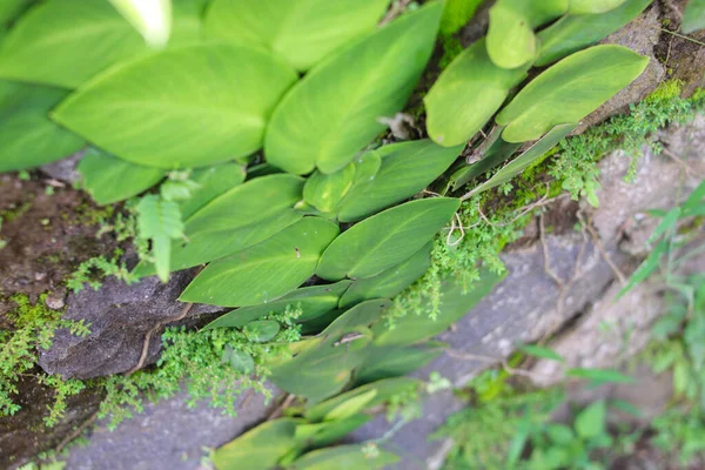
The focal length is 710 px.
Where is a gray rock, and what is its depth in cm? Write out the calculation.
Location: (116, 327)
Edges: (41, 367), (192, 277)
Size in the image = √((192 - 41)² + (367 - 277)²) = 176 px
Real size ≈ 10.2 cm
Distance from the camera = focal length × real size / size in the image = 710 × 10.2 / 176 = 41.1 cm
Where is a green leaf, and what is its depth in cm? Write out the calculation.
Location: (181, 102)
Edges: (61, 123), (294, 79)
Size in the image = √((294 - 61)² + (123 - 79)²) = 237 px
Real size ≈ 10.2 cm
Distance from the camera = focal length × real size / size in the image = 710 × 10.2 / 237 = 30.6 cm
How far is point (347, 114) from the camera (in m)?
0.332
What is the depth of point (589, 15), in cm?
34.4
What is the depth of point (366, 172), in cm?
36.3
